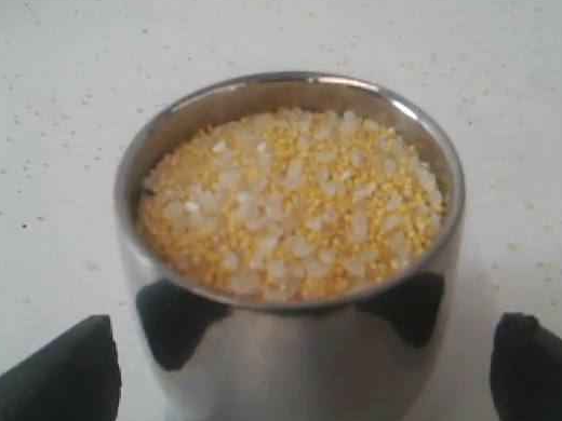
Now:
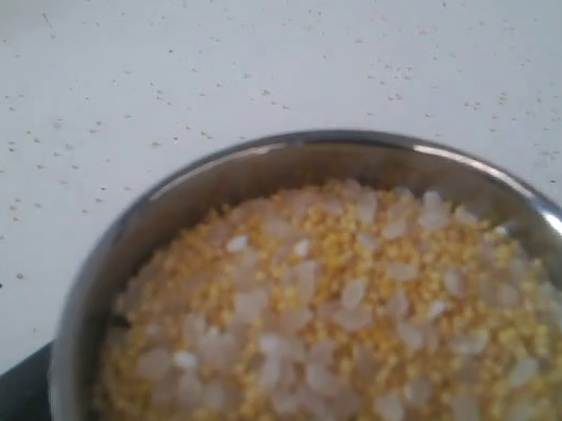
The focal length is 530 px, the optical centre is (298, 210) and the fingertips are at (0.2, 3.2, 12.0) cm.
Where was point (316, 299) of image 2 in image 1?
[271, 174]
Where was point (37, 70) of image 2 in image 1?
[28, 53]
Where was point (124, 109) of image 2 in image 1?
[110, 82]
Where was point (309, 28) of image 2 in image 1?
[267, 4]
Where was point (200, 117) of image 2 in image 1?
[176, 85]
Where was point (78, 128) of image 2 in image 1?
[72, 101]
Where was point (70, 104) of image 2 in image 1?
[62, 81]
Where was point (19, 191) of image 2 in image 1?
[29, 155]
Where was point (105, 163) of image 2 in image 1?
[99, 128]
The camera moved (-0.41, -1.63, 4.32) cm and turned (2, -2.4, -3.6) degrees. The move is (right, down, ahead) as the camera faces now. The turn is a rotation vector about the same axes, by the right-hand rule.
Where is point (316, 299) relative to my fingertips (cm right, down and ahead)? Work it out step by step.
Match in image 1: (271, 174)
Lens distortion: small
Corrected for the turn = (271, 174) rotated by (-2, 2.4, 3.6) degrees = (295, 192)
Parallax in y = 192 - 299 = -107 px
Pixels from centre = 192 - 210 = -18 px
Depth = (focal length × move down - pixels from centre × move ahead) / parallax = (530 × (-1.63) - (-18) × 4.32) / (-107) = (-863.9 - (-77.76)) / (-107) = -786.14 / (-107) = 7.3 cm
Right of the camera = (x - centre x) × depth / focal length = (316 - 298) × 7.3 / 530 = 0.2 cm
Down from the camera = (y - centre y) × depth / focal length = (299 - 210) × 7.3 / 530 = 1.2 cm
From the fingertips = (right, down, depth) - fingertips = (0.2, 1.2, 7.3) - (0.2, 3.2, 12.0) = (0.0, -2.0, -4.7) cm
Between the fingers? no
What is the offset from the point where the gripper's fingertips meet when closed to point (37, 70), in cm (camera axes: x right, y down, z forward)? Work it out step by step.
Match in image 1: (28, 53)
Lens distortion: small
Corrected for the turn = (28, 53) rotated by (-2, 2.4, 3.6) degrees = (67, 60)
Parallax in x = 67 - 37 = 30 px
Pixels from centre = 67 - 298 = -231 px
Depth = (focal length × move right - pixels from centre × move ahead) / parallax = (530 × (-0.41) - (-231) × 4.32) / 30 = (-217.3 - (-997.92)) / 30 = 780.62 / 30 = 26.0 cm
Right of the camera ≈ -12.6 cm
Down from the camera ≈ -6.8 cm
From the fingertips = (right, down, depth) - fingertips = (-12.6, -6.8, 26.0) - (0.2, 3.2, 12.0) = (-12.8, -10.0, 14.0) cm
Between the fingers? no
